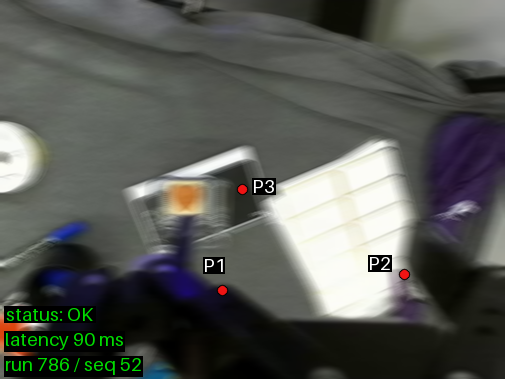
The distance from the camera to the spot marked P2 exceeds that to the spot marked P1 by sixty-three centimetres.
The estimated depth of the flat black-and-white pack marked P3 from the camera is sixty-three centimetres.
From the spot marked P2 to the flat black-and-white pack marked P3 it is thirty-five centimetres.
